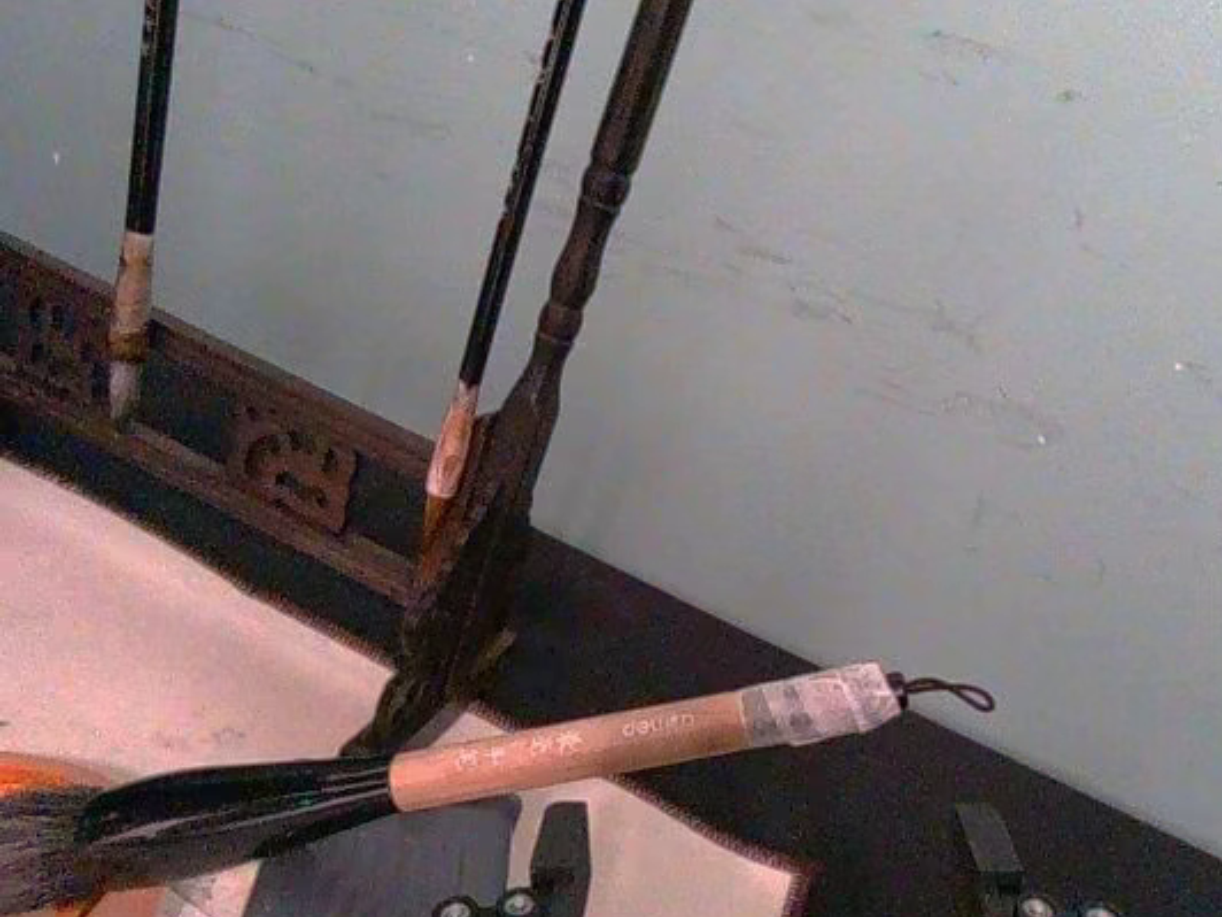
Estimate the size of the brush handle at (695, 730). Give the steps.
True size ≈ 11.4 cm
Edges: (390, 791), (893, 691)
Apparent size = √((893 − 390)² + (791 − 691)²) = 513 px
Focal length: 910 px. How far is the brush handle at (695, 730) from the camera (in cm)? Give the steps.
Depth = focal length × true size ÷ apparent size = 910 × 11.4 ÷ 513 = 20.2 cm
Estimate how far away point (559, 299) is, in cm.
26.3
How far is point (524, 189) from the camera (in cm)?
24.7
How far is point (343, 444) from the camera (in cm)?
30.3
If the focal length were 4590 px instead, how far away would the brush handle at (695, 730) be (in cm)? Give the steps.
Depth = focal length × true size ÷ apparent size = 4590 × 11.4 ÷ 513 = 102.0 cm
